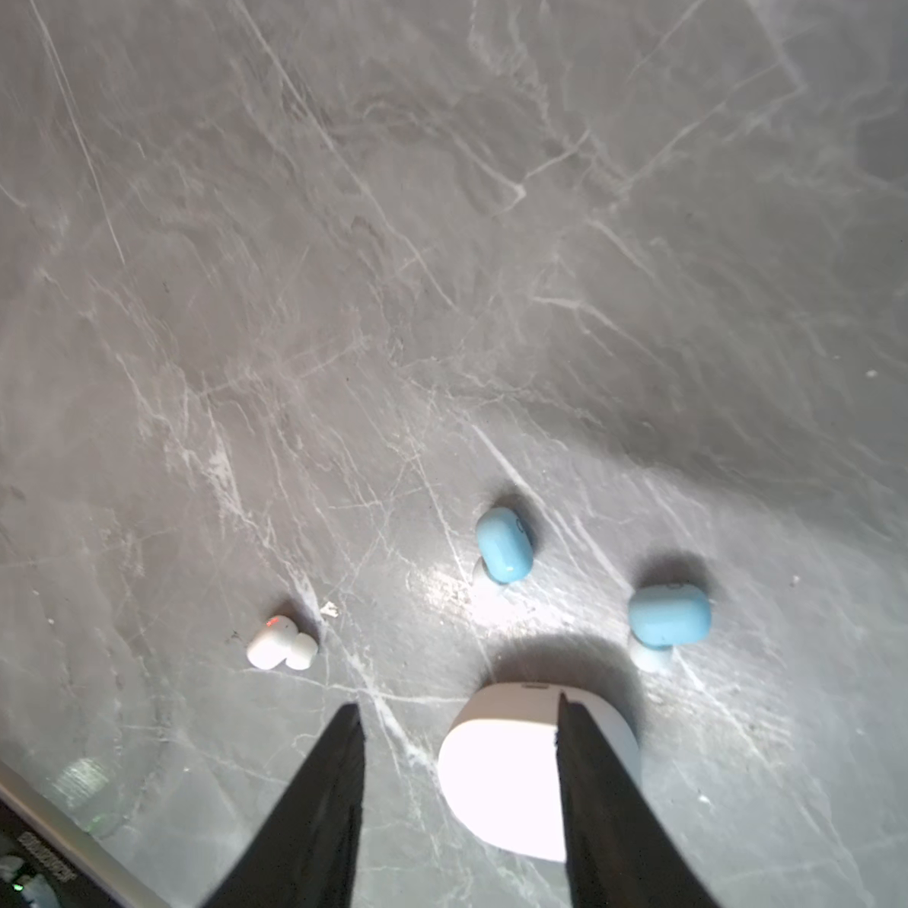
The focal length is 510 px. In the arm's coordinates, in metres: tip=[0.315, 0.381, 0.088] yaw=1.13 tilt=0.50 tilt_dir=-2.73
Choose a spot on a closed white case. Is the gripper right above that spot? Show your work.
Closed white case: at (505, 785)
Where the gripper would land: (552, 581)
Gap right in the image: about -0.006 m
Gap up in the image: about -0.050 m
Image right, in the arm's axes = (cos(yaw), sin(yaw)) = (cos(1.13), sin(1.13)) = (0.427, 0.904)
Image up, in the arm's axes = (-sin(yaw), cos(yaw)) = (-0.904, 0.427)
Move = gap right * image right + gap up * image up = -0.006 * (0.427, 0.904) + (-0.050) * (-0.904, 0.427) = (0.043, -0.027) m
New position = tip + move = (0.315, 0.381) + (0.043, -0.027) = (0.358, 0.354) m
Length of the move = sqrt(0.043^2 + (-0.027)^2) = 0.051 m
Lined up (within 0.02 m)? 0.051 >= 0.02, so no
